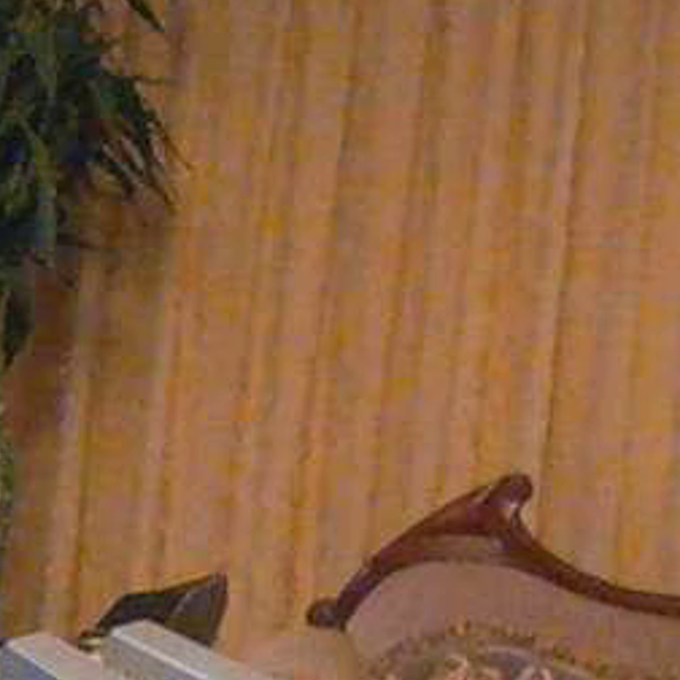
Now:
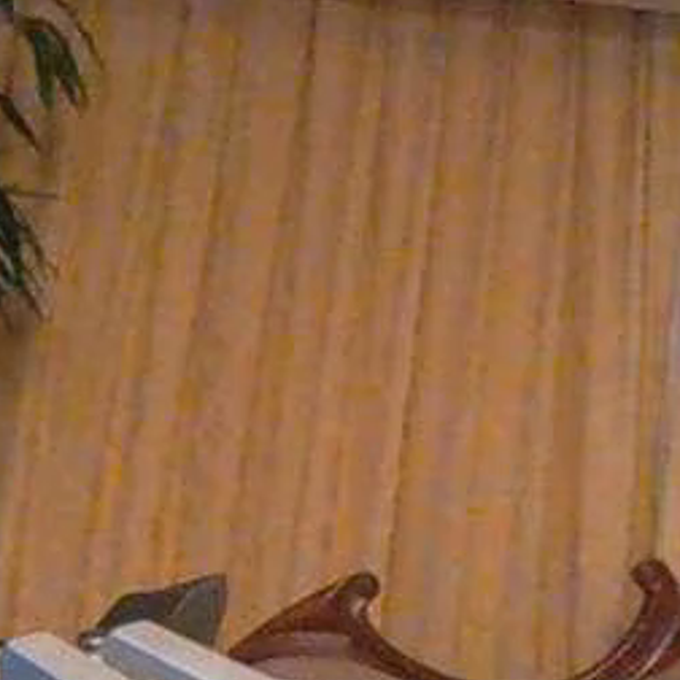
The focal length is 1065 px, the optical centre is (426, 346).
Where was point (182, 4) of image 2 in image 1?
out of view
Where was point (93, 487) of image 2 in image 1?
[238, 386]
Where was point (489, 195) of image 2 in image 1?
[646, 62]
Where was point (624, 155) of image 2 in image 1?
out of view
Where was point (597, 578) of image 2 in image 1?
out of view
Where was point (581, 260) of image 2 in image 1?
out of view
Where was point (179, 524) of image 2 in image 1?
[326, 424]
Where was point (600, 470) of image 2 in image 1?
out of view
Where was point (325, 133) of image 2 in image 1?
[464, 3]
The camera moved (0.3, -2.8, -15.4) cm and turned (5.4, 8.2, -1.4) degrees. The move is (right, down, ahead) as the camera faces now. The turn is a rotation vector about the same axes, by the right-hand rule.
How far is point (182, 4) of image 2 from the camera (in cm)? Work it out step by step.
In image 1: out of view, so can't triangulate
Depth by eye ≈ 267.9 cm
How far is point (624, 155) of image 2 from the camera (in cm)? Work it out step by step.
In image 1: out of view, so can't triangulate
Depth by eye ≈ 269.6 cm
